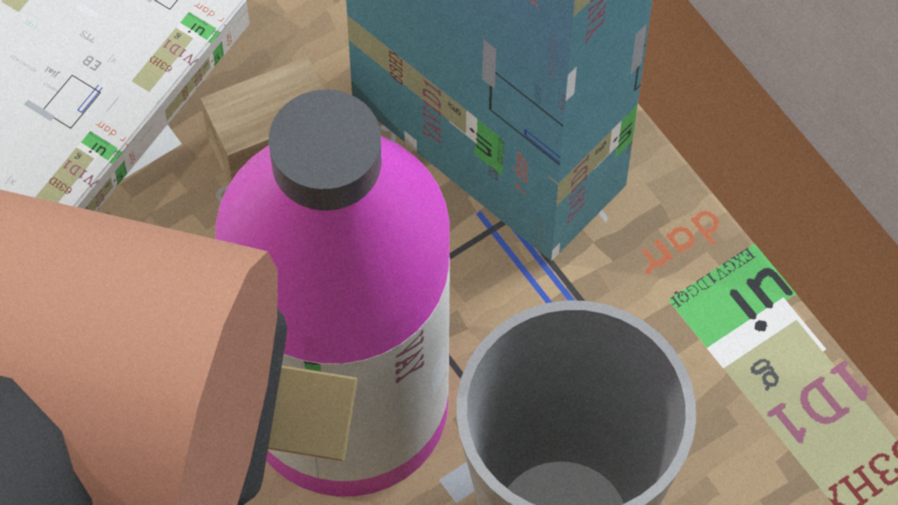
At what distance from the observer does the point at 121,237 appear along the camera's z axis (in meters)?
0.503

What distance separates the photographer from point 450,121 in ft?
2.851

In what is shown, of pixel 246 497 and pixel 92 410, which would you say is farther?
pixel 246 497

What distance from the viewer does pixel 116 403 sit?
1.578ft

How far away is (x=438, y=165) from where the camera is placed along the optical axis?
90.4 cm

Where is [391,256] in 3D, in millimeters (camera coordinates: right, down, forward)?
(-16, 1, 733)

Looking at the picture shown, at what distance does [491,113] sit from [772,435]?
0.467 feet

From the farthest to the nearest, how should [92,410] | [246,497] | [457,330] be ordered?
1. [457,330]
2. [246,497]
3. [92,410]

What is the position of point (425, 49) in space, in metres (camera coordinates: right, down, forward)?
(-0.007, -0.065, 0.840)

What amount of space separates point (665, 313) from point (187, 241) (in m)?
0.396

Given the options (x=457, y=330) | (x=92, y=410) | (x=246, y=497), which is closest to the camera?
(x=92, y=410)

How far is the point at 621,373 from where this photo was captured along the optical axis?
79.8 centimetres

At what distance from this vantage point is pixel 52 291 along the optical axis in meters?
0.489

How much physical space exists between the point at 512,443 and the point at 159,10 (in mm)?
205

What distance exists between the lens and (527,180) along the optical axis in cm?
85.7

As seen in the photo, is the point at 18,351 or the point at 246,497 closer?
the point at 18,351

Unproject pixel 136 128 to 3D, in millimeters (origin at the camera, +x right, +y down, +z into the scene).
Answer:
(-106, -42, 896)

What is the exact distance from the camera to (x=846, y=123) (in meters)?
1.629

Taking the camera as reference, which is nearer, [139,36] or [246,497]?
[246,497]

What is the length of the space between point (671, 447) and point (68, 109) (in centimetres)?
25.2

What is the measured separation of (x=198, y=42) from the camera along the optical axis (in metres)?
0.910

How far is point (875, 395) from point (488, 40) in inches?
7.31

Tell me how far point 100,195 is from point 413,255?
0.192 metres
